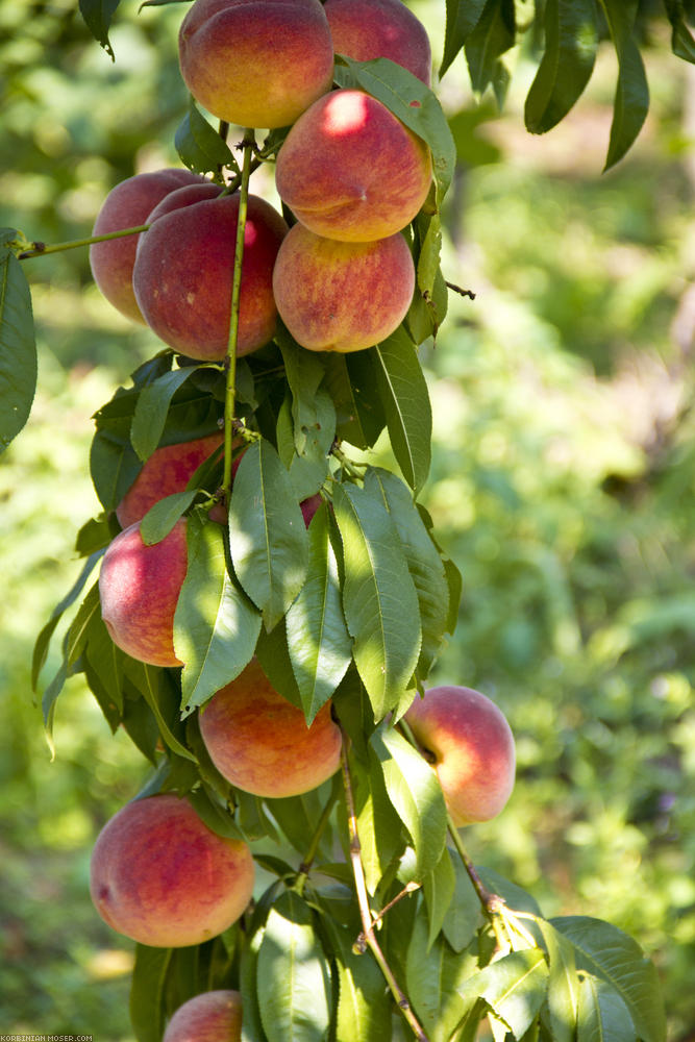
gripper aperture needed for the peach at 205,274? 8 cm wide.
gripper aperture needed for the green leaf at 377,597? 3 cm wide.
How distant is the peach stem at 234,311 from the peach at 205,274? About 3 cm.
